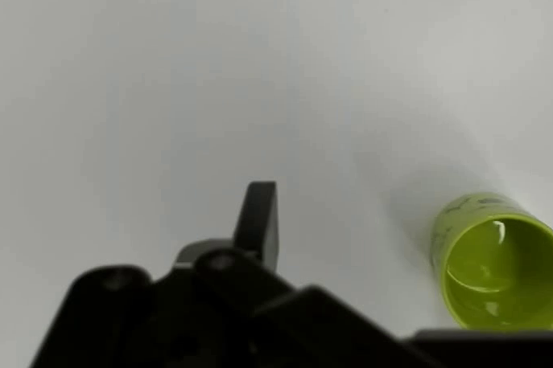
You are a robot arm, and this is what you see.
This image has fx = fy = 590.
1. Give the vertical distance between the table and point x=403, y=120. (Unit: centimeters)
0.0 cm
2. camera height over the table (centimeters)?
47.3 cm
